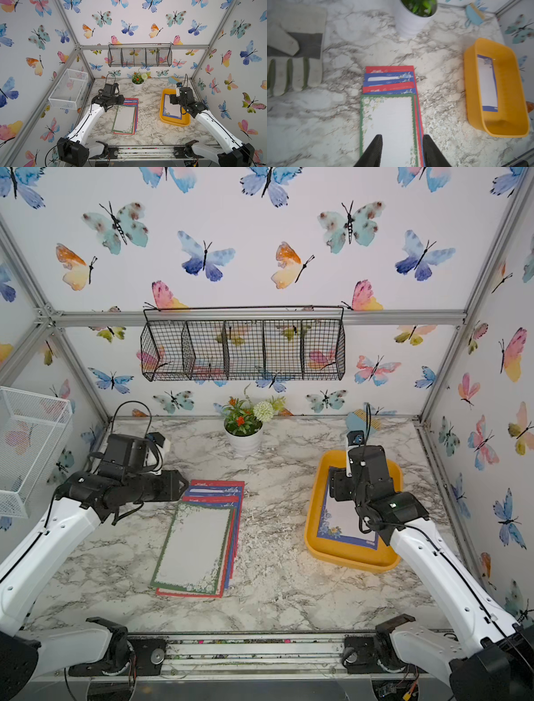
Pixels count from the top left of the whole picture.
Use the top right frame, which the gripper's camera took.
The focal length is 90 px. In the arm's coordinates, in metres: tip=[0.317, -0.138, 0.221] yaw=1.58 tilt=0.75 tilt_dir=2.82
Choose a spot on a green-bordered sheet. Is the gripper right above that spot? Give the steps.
Green-bordered sheet: at (389, 118)
Going straight down, the gripper lands at: (382, 118)
Offset right in the image ≈ 0.022 m
Offset up in the image ≈ -0.001 m
Image right, in the arm's axes = (cos(yaw), sin(yaw)) = (cos(1.58), sin(1.58)) = (-0.009, 1.000)
Image up, in the arm's axes = (-sin(yaw), cos(yaw)) = (-1.000, -0.009)
Move = offset right * image right + offset up * image up = 0.022 * (-0.009, 1.000) + (-0.001) * (-1.000, -0.009) = (0.001, 0.022) m
Goal = tip + move = (0.317, -0.138) + (0.001, 0.022) = (0.318, -0.116) m
Distance to move = sqrt(0.001^2 + 0.022^2) = 0.022 m
Lined up (within 0.02 m)? 0.022 >= 0.02, so no
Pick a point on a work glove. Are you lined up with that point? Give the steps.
Work glove: at (294, 62)
Going straight down, the gripper lands at: (382, 118)
Offset right in the image ≈ -0.236 m
Offset up in the image ≈ 0.141 m
Image right, in the arm's axes = (cos(yaw), sin(yaw)) = (cos(1.58), sin(1.58)) = (-0.009, 1.000)
Image up, in the arm's axes = (-sin(yaw), cos(yaw)) = (-1.000, -0.009)
Move = offset right * image right + offset up * image up = -0.236 * (-0.009, 1.000) + 0.141 * (-1.000, -0.009) = (-0.139, -0.237) m
Goal = tip + move = (0.317, -0.138) + (-0.139, -0.237) = (0.178, -0.375) m
Distance to move = sqrt((-0.139)^2 + (-0.237)^2) = 0.275 m
Lined up (within 0.02 m)? 0.275 >= 0.02, so no
